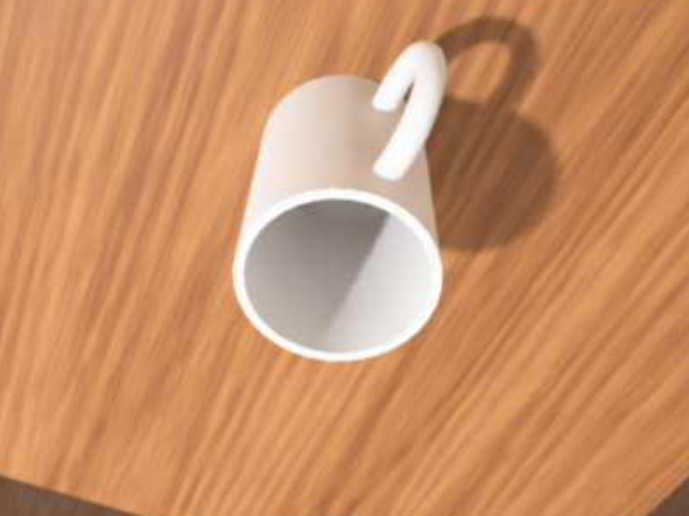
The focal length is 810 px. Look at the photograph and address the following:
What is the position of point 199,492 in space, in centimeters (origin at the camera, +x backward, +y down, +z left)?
(-48.1, 14.2, 8.8)

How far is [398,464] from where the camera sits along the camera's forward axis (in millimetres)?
464

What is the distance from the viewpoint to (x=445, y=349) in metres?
0.415

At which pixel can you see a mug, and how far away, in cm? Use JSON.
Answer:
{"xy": [346, 248], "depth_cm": 35.2}

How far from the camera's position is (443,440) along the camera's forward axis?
0.452 meters

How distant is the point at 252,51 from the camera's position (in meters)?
0.332

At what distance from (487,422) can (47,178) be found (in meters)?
0.259

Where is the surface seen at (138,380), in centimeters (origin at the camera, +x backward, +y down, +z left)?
(-43.1, 6.6, 11.1)

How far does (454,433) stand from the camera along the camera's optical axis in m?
0.449

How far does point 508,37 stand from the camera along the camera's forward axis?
0.327 m

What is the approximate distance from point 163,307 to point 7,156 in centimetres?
10.0

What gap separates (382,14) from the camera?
1.059 ft

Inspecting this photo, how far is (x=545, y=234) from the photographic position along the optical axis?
1.234 ft
